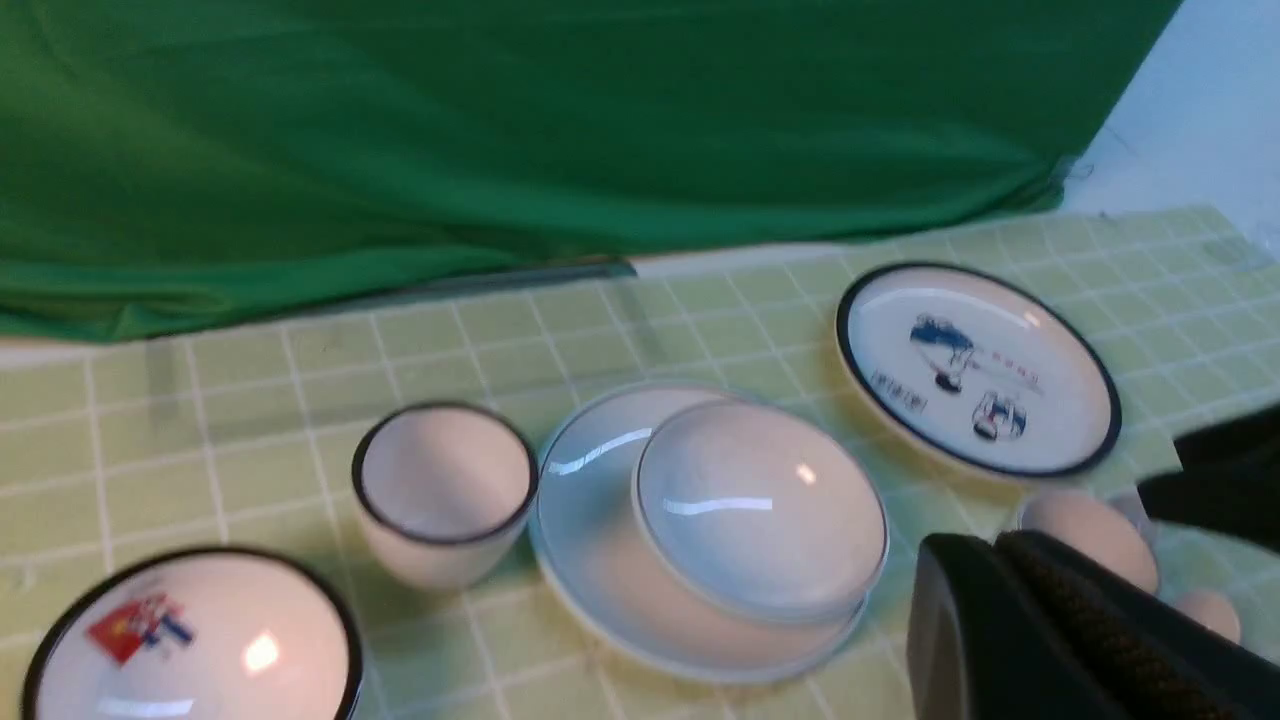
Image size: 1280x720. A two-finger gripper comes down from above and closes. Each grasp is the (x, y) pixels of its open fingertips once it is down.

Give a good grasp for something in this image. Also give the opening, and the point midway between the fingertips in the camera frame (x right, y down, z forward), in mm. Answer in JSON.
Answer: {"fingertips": [[868, 441], [904, 393]], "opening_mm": 54, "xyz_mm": [150, 28, 556]}

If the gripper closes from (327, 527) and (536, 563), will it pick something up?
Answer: Yes

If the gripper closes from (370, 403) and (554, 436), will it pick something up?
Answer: No

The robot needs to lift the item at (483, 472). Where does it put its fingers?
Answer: [[337, 521], [540, 534]]

